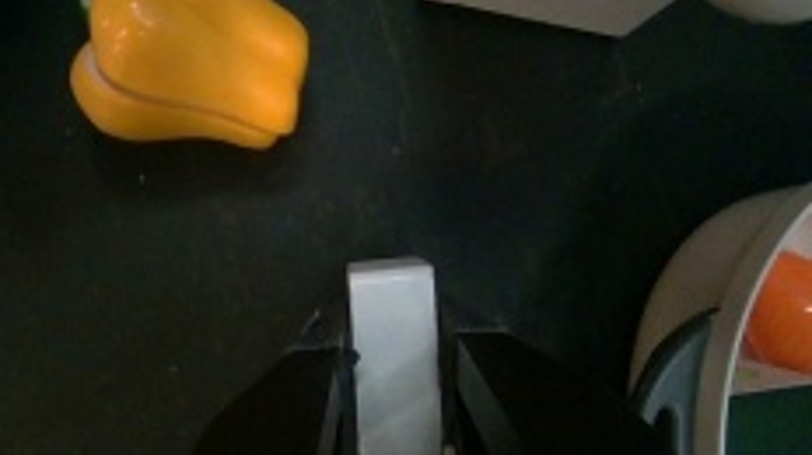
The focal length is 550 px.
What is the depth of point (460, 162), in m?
0.182
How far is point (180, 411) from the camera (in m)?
0.172
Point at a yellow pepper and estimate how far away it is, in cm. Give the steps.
Location: (183, 43)
Endpoints: (93, 1), (306, 57)
Size in the image = √((306 − 93)² + (57 − 1)²) = 220 px
Real size ≈ 5.4 cm
Depth = focal length × real size ÷ size in the image = 550 × 5.4 ÷ 220 = 13.5 cm
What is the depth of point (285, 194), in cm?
17.6
